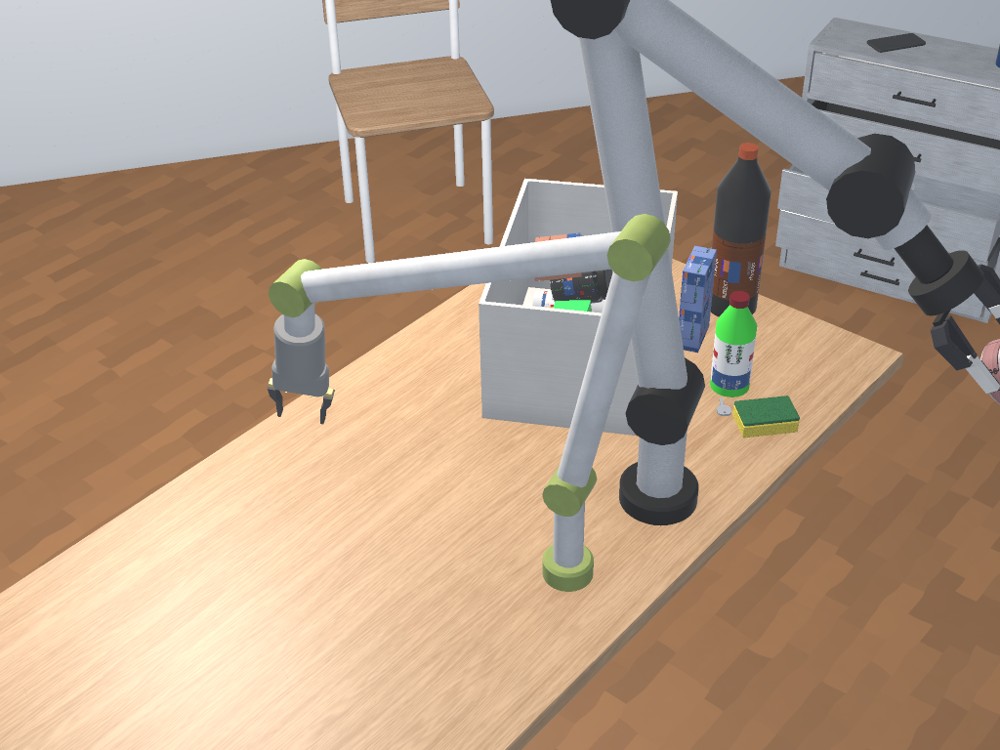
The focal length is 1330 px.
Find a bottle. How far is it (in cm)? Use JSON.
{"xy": [733, 348], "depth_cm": 207.1}
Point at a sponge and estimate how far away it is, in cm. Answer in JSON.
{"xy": [766, 416], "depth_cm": 204.4}
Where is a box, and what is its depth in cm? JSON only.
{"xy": [696, 297], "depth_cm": 216.0}
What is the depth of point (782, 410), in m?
2.06
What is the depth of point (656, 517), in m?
1.89
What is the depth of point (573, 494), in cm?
169.0
